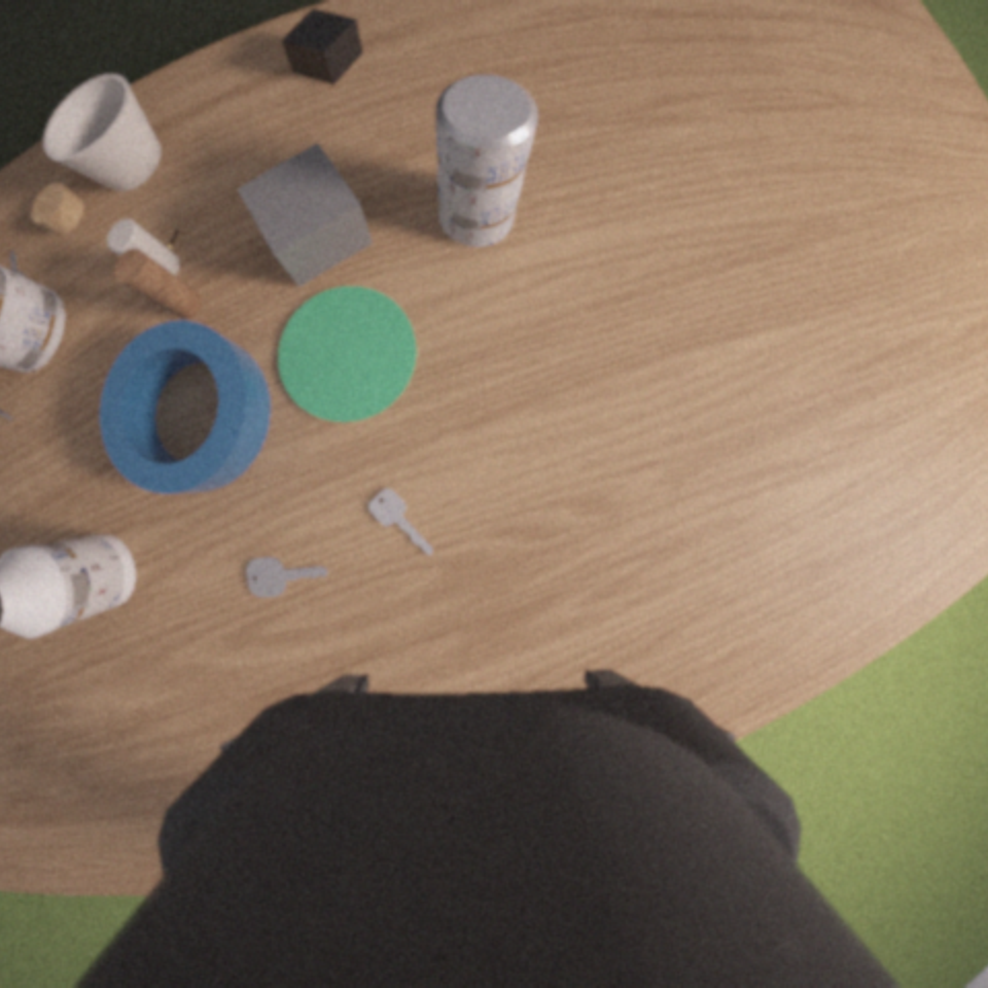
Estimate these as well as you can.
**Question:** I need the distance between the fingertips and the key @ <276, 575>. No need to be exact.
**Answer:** 10 inches

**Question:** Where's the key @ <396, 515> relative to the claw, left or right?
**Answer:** left

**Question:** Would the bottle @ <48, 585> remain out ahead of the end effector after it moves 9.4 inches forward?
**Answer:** no

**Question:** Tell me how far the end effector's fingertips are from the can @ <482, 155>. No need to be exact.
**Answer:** 10 inches

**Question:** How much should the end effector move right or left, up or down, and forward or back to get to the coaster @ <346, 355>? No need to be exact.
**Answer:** left: 3 inches, up: 6 inches, forward: 8 inches

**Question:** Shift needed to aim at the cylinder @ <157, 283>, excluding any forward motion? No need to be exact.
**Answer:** left: 8 inches, up: 7 inches

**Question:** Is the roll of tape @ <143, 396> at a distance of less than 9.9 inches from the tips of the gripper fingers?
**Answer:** no

